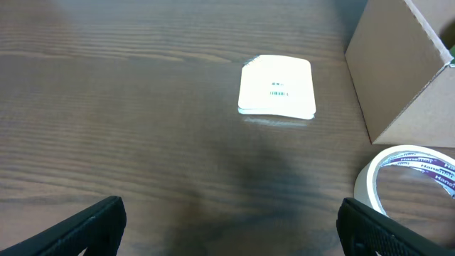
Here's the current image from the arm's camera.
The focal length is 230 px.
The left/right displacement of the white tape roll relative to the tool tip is 15.9cm right.
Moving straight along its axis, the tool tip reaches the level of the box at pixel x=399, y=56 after 11.7cm.
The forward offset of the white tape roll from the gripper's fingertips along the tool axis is 9.1cm.
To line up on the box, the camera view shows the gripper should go up.
